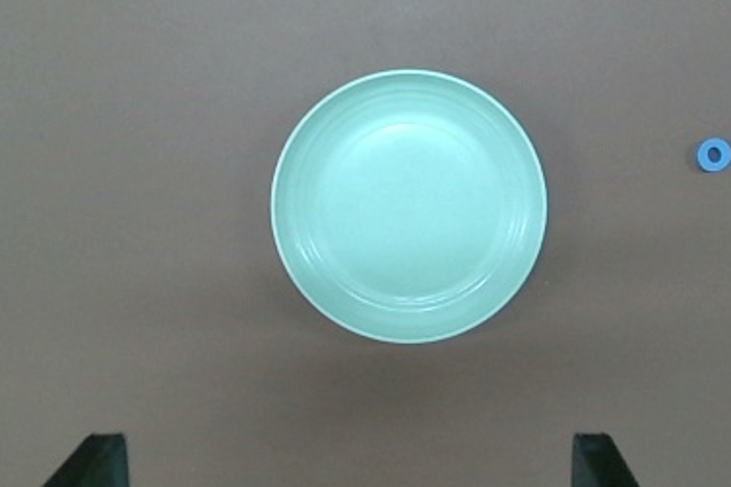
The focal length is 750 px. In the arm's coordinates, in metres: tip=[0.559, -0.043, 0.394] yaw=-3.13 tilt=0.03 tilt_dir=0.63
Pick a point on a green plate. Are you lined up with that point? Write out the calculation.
Green plate: pixel (408, 181)
Spot straight below the gripper: (400, 192)
Error right in the picture ≈ 0.005 m
Error up in the picture ≈ 0.008 m
Picture right, in the arm's axes = (cos(yaw), sin(yaw)) = (cos(-3.13), sin(-3.13)) = (-1.000, -0.012)
Picture up, in the arm's axes = (-sin(yaw), cos(yaw)) = (0.012, -1.000)
Move = error right × picture right + error up × picture up = 0.005 × (-1.000, -0.012) + 0.008 × (0.012, -1.000) = (-0.005, -0.008) m
Goal = tip + move = (0.559, -0.043) + (-0.005, -0.008) = (0.554, -0.051) m
Length of the move = √((-0.005)² + (-0.008)²) = 0.009 m
Lined up (within 0.02 m)? 0.009 < 0.02, so yes
